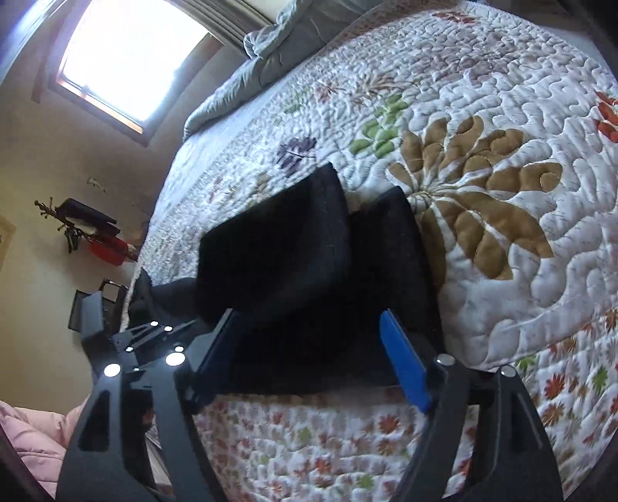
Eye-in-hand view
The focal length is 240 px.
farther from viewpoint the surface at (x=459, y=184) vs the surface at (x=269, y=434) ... The surface at (x=269, y=434)
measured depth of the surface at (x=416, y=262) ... 129 mm
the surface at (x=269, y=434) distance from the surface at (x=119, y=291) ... 2214 mm
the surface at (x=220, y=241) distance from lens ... 198 mm
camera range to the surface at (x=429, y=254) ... 135 mm
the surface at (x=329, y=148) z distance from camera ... 247 mm
